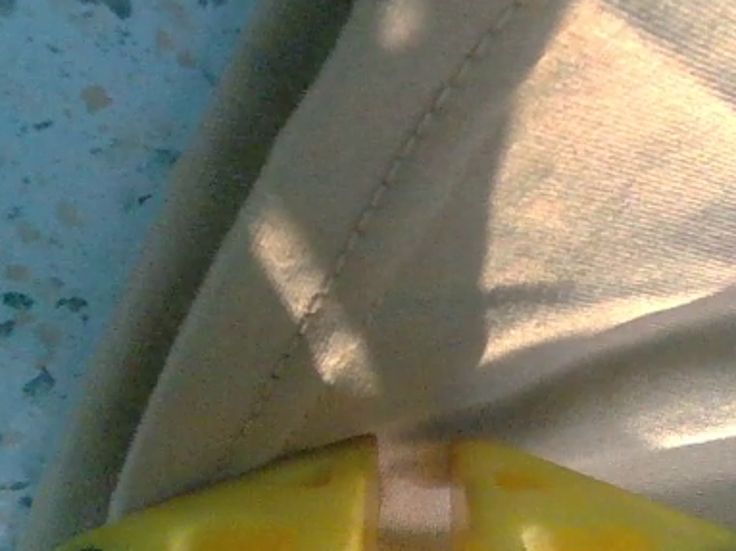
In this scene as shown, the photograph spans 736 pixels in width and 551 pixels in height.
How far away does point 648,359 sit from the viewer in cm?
9.4

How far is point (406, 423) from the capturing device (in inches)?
3.53

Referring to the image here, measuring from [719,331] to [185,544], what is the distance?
6.8 centimetres

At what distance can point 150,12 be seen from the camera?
0.207ft

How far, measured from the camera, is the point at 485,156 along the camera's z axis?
7.3 cm

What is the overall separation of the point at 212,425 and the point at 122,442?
0.01 m

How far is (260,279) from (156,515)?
0.078 ft

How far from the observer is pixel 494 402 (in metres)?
0.09

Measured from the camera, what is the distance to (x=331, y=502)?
0.07 meters

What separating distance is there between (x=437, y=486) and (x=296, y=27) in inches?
2.45

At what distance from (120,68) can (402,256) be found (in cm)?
3.2

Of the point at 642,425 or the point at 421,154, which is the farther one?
the point at 642,425

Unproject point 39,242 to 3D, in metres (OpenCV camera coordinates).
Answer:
(-0.031, -0.003, 0.071)

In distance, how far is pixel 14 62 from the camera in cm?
6.3

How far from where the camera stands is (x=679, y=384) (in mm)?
96

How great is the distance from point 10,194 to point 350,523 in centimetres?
4.3

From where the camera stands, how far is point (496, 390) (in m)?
0.09

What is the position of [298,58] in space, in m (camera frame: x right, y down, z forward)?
(-0.006, -0.020, 0.067)

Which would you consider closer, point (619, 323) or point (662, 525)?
point (662, 525)

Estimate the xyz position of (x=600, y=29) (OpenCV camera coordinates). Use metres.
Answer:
(0.022, -0.023, 0.068)

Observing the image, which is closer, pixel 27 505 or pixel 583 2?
pixel 583 2
